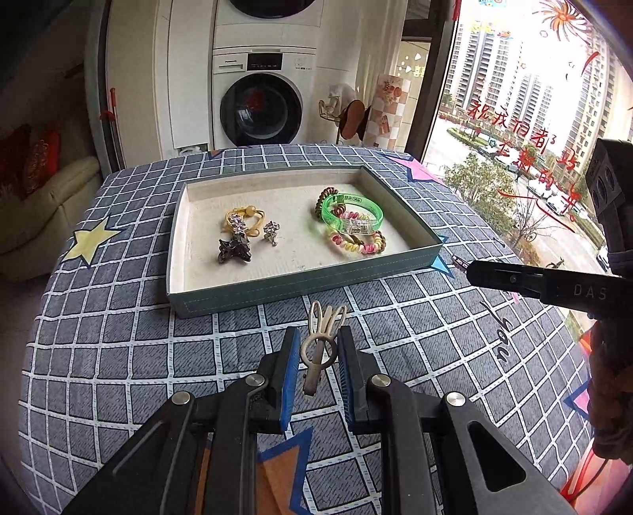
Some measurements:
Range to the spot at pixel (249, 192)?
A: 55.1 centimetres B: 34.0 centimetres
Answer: B: 34.0 centimetres
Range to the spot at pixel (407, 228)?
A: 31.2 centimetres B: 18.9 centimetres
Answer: A: 31.2 centimetres
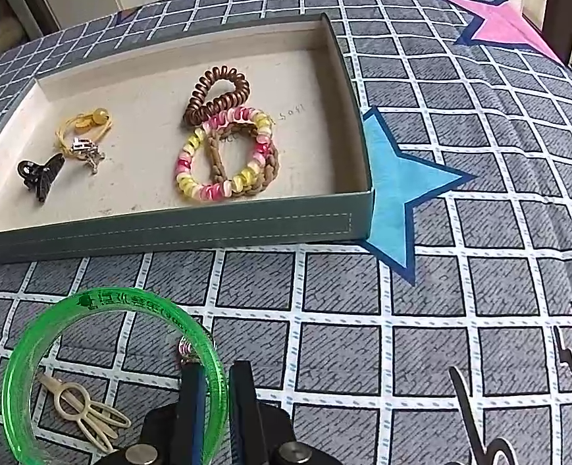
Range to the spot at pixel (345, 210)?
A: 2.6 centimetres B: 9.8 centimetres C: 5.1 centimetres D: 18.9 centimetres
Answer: D: 18.9 centimetres
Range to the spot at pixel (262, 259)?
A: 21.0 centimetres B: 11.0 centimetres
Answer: A: 21.0 centimetres
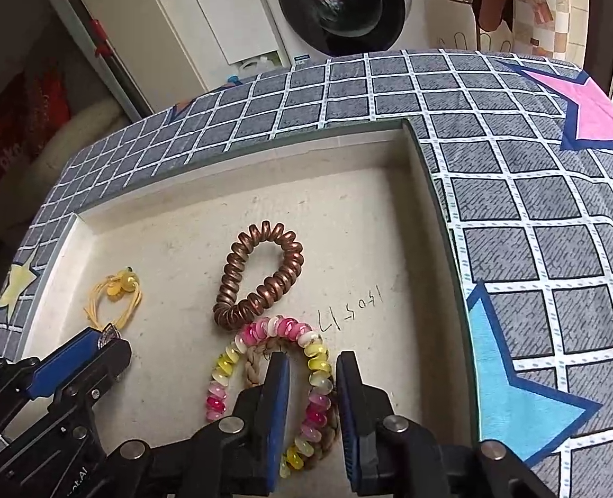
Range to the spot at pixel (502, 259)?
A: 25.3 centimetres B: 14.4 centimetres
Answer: B: 14.4 centimetres
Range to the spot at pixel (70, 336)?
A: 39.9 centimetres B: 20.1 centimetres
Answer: B: 20.1 centimetres
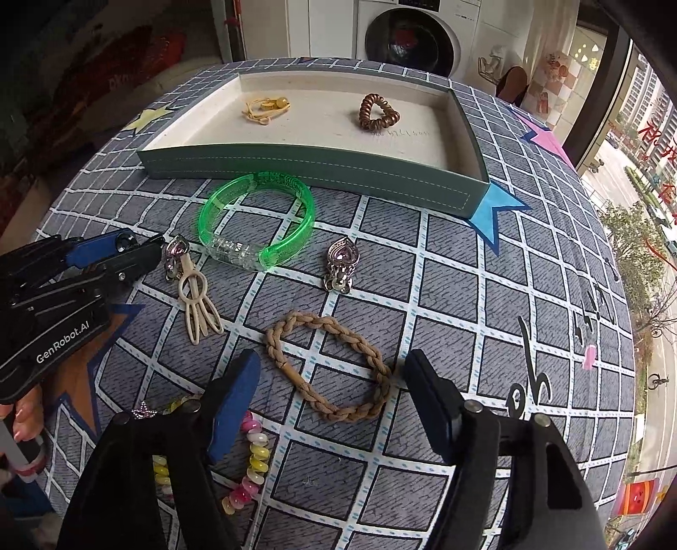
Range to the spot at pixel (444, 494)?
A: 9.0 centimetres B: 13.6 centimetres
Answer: A: 9.0 centimetres
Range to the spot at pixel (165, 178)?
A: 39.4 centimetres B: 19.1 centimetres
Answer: B: 19.1 centimetres
